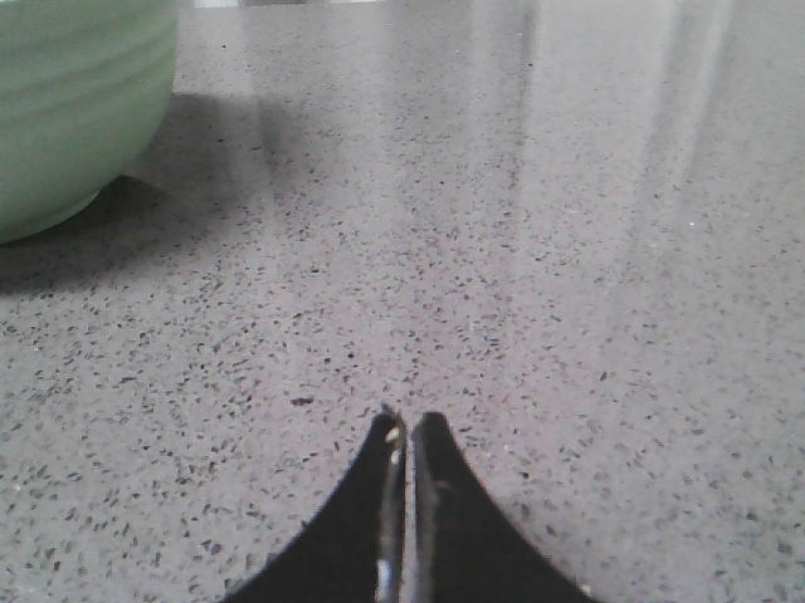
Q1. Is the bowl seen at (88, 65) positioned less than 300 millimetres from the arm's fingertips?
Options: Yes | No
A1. Yes

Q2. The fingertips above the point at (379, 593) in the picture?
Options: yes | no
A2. yes

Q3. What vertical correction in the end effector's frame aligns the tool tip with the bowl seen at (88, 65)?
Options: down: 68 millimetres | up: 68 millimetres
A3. up: 68 millimetres

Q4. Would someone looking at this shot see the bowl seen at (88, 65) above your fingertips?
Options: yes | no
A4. yes

